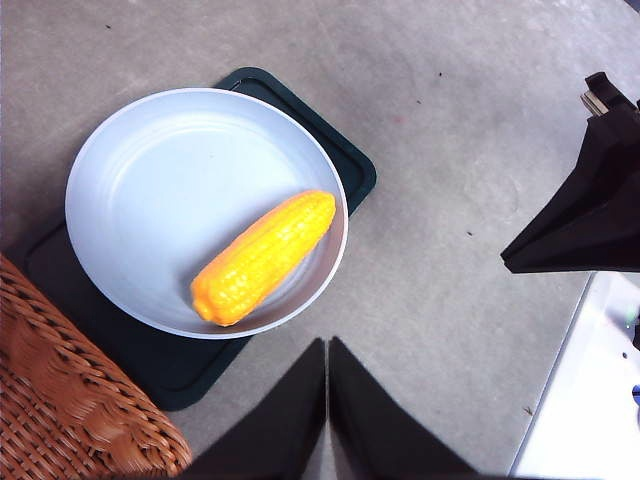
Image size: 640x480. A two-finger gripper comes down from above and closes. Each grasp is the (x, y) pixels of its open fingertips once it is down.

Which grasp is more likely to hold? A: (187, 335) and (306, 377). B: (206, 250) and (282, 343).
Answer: B

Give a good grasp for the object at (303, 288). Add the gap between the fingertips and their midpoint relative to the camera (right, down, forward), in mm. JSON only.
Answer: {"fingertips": [[237, 225], [340, 269]], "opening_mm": 90, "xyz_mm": [-30, 6, 364]}

